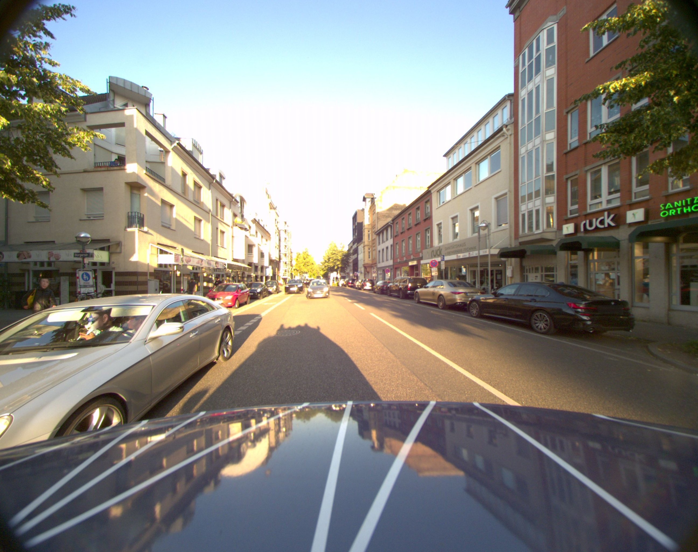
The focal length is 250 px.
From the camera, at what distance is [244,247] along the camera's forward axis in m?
28.3

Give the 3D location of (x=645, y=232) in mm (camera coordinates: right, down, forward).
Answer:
(8359, -1309, 6936)

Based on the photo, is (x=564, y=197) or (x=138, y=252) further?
(x=138, y=252)

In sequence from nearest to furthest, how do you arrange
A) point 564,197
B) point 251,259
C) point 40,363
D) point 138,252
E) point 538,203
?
point 40,363, point 564,197, point 538,203, point 138,252, point 251,259

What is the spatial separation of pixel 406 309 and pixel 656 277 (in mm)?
8519

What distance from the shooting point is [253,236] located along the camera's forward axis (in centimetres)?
3446

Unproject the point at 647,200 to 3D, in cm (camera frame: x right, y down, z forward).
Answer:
(968, -254, 799)

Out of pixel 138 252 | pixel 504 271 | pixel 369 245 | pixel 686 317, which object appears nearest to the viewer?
pixel 686 317

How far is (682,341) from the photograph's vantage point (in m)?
6.18

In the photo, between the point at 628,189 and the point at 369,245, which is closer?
the point at 628,189

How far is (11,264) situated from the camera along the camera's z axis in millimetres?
12068

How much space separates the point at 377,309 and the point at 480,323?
5.07 meters

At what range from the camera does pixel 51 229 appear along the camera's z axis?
13.3 meters

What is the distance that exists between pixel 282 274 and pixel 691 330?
61.7 m

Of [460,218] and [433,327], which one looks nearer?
[433,327]

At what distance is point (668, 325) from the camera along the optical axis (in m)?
7.47

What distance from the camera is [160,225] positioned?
14801 mm

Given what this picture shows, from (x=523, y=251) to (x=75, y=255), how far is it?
20801 millimetres

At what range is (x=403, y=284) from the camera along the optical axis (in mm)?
18602

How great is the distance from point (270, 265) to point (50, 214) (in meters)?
35.1

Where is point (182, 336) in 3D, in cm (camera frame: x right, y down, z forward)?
(-235, 81, 344)

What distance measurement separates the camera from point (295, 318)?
10180mm

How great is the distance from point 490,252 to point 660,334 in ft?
21.6
